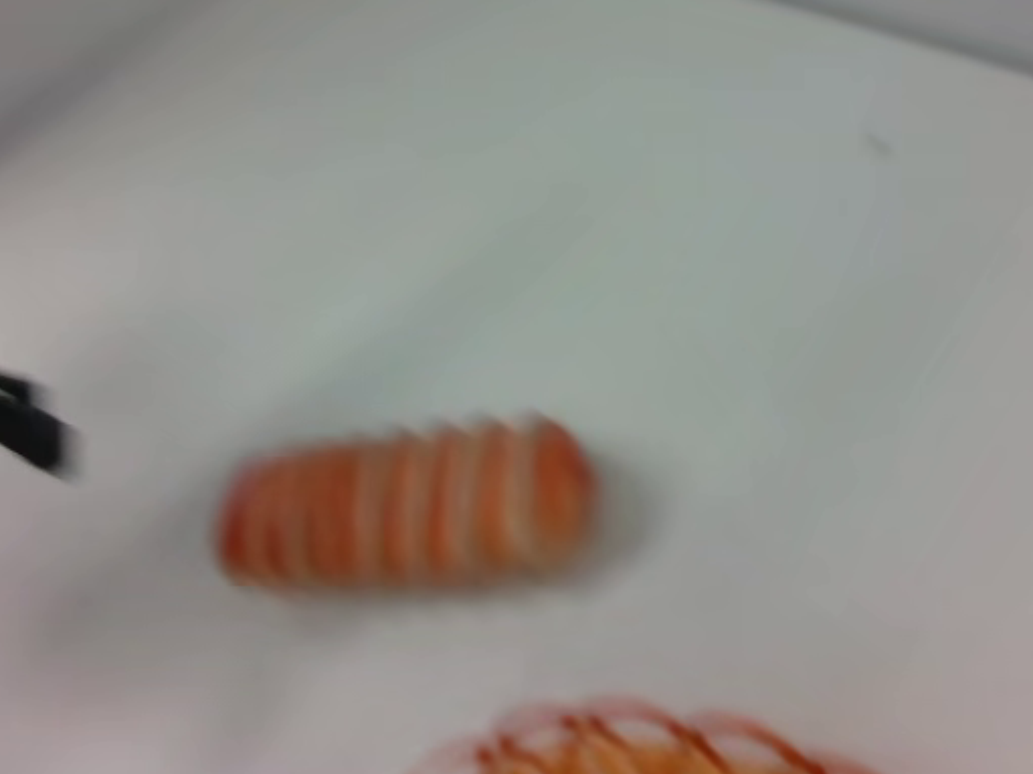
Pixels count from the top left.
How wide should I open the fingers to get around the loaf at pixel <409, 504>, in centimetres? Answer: 5.4 cm.
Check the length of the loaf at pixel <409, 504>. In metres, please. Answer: 0.134 m.
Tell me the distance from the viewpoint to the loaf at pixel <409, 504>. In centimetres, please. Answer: 40.1 cm.
